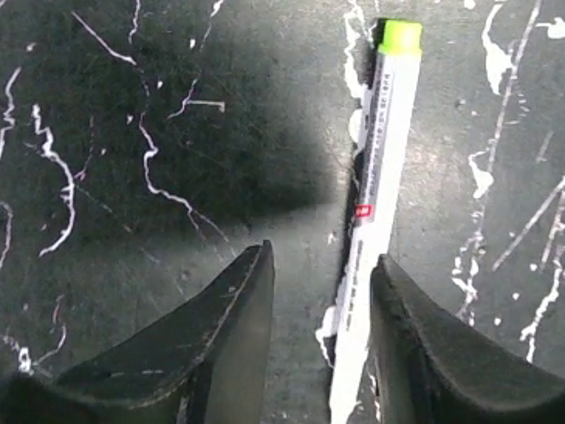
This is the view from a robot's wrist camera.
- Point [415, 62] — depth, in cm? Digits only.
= 14.8
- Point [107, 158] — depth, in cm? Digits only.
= 15.5
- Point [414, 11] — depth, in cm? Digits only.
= 14.9
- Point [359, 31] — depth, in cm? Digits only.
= 15.0
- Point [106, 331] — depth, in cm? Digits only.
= 17.7
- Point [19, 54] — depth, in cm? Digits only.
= 14.1
